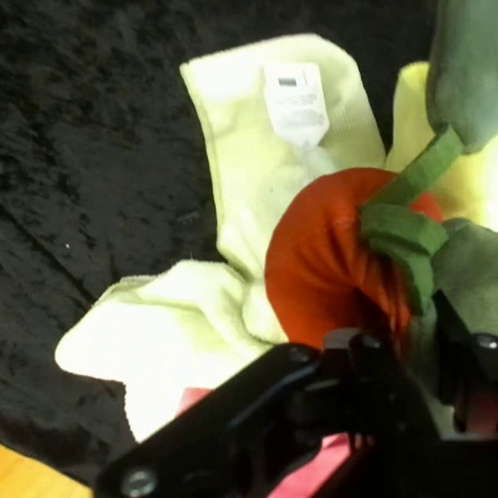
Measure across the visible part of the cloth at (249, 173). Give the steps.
Actual size ≈ 24.1 cm
Edges: (125, 404), (322, 39)
Size in pixels = √((322 − 125)² + (404 − 39)²) = 415 px
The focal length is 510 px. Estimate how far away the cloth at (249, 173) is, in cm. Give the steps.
Depth = focal length × actual size ÷ size in pixels = 510 × 24.1 ÷ 415 = 29.6 cm
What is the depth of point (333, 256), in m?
0.166
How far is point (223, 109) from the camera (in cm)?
27.6
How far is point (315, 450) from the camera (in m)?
0.122
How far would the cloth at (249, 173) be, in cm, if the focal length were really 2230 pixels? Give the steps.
Depth = focal length × actual size ÷ size in pixels = 2230 × 24.1 ÷ 415 = 129.5 cm
